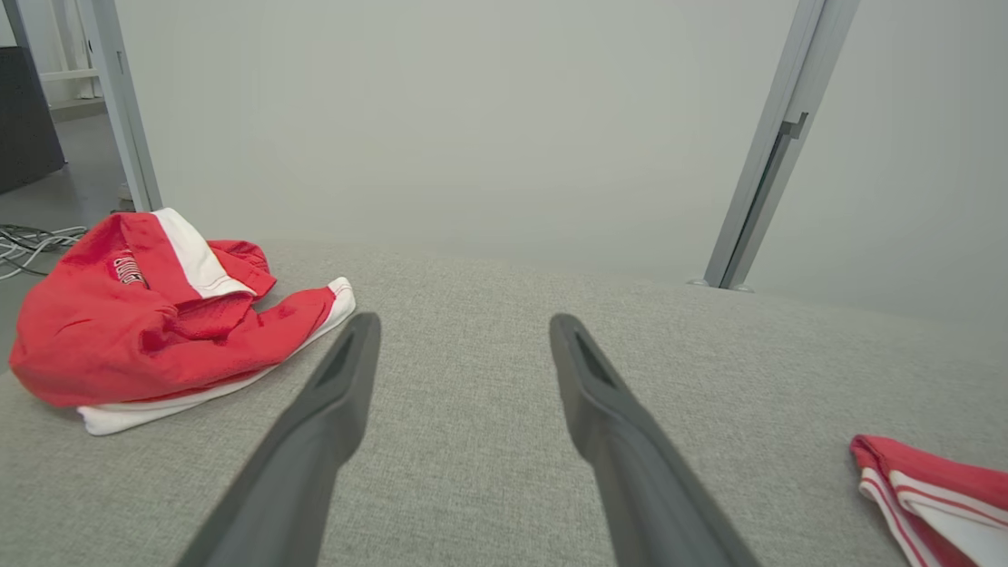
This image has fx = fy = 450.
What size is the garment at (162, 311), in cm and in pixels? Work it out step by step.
Real span ≈ 17.0 cm
Endpoints: (38, 397), (257, 247)
Span in pixels = √((257 − 38)² + (397 − 247)²) = 265 px
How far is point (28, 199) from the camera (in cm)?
151.9
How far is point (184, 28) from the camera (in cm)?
66.8
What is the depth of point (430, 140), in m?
0.69
